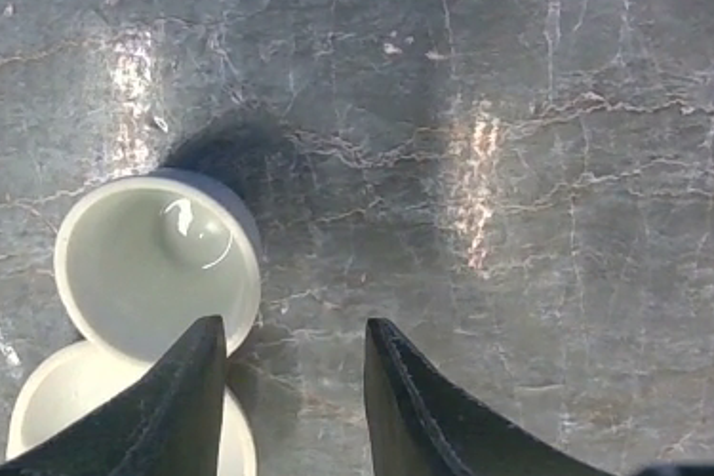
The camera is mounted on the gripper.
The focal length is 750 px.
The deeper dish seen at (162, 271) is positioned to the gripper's left.
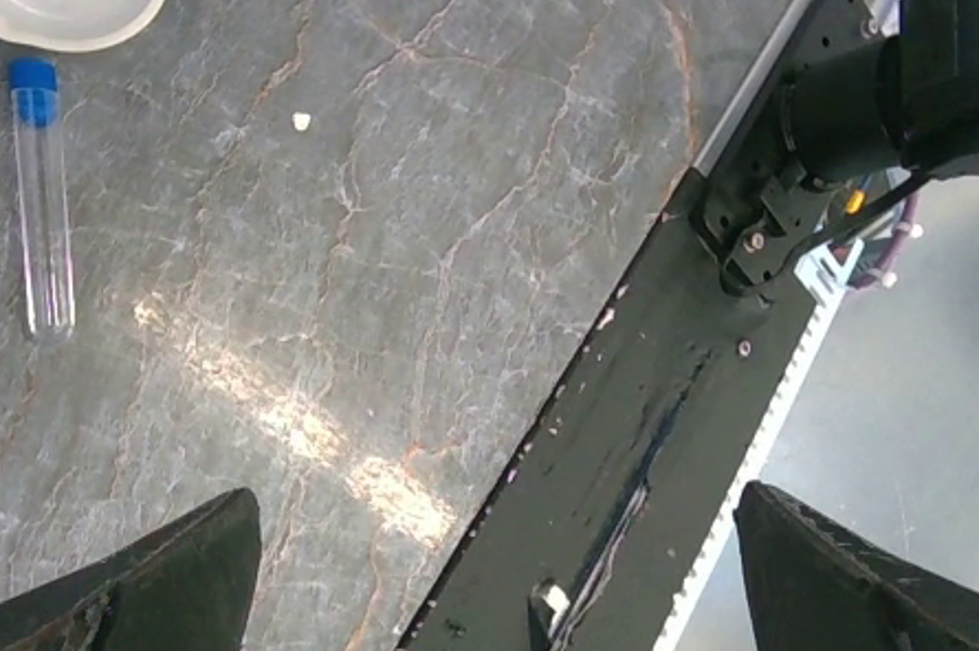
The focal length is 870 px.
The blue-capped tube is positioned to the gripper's left.
